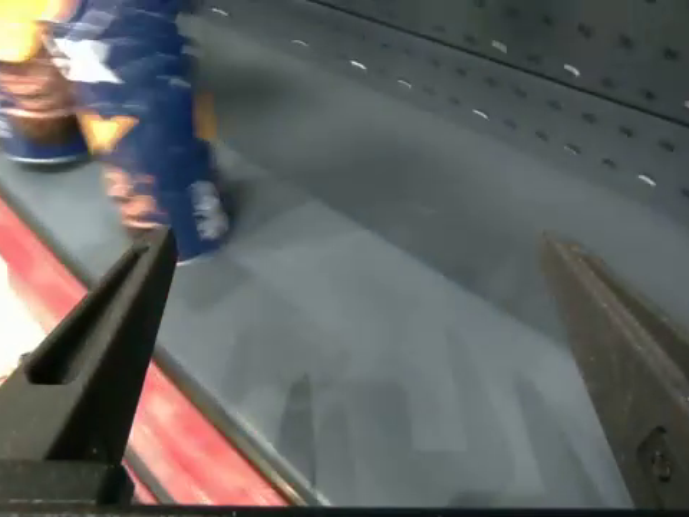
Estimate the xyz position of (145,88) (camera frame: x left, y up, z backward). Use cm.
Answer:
(8.8, 7.6, -20.3)

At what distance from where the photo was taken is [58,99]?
0.997ft

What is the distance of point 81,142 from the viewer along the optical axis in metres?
0.334

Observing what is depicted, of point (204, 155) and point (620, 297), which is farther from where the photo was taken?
point (204, 155)

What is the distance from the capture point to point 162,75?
0.671 feet

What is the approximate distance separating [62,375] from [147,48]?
0.537 ft

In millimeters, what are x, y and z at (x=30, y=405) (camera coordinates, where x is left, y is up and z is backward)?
(48, -23, -70)

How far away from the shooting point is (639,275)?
302mm

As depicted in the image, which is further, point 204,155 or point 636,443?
point 204,155

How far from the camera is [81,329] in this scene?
86mm

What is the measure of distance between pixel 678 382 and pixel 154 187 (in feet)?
0.741

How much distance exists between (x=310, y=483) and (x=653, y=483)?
15.9 centimetres

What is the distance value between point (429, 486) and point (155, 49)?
227 mm

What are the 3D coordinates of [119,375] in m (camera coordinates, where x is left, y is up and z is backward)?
(0.042, -0.022, -0.086)

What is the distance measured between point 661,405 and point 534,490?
0.158 meters

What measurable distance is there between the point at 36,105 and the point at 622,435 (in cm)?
35.9

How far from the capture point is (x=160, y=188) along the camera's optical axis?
0.777 feet

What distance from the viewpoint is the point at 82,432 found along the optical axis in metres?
0.072

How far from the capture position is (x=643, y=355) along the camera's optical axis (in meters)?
0.084

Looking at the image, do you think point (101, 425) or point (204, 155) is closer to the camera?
point (101, 425)

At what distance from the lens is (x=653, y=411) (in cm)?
8.1
